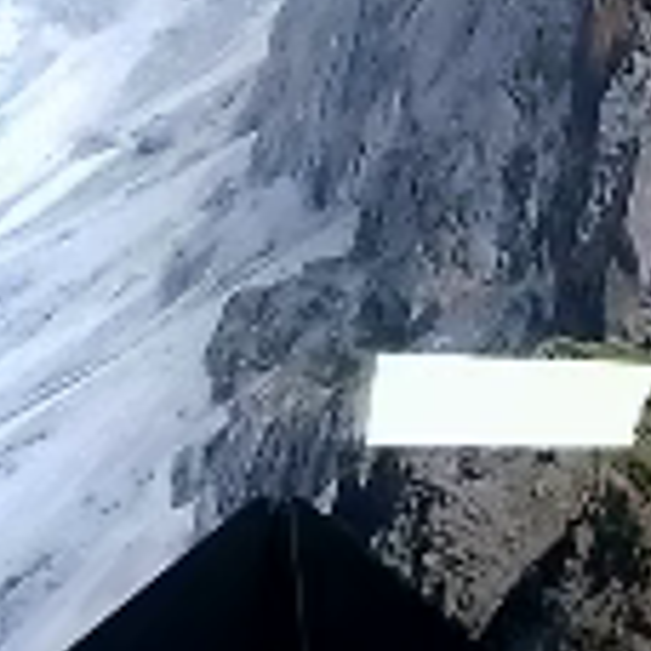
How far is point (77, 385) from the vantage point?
472 mm

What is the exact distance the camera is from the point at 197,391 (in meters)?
0.497

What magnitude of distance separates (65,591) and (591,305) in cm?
25.0

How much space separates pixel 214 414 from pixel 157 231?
0.072 meters

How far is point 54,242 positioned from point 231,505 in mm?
122

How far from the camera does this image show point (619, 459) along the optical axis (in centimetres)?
60.8

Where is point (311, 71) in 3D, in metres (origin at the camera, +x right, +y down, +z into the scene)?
(-0.005, -0.093, 0.500)

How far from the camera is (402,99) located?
521 millimetres

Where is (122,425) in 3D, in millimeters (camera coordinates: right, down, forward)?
(-72, 35, 484)

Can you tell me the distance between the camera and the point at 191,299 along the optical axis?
1.607 feet

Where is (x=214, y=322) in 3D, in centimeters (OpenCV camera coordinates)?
(-4.0, -0.1, 49.6)

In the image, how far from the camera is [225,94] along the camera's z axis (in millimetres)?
483

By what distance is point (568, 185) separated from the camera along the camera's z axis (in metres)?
0.569

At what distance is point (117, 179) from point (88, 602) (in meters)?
0.152

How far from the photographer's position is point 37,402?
18.34 inches

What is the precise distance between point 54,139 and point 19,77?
0.024 metres

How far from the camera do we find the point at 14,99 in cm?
44.4

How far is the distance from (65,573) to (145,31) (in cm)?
19.2
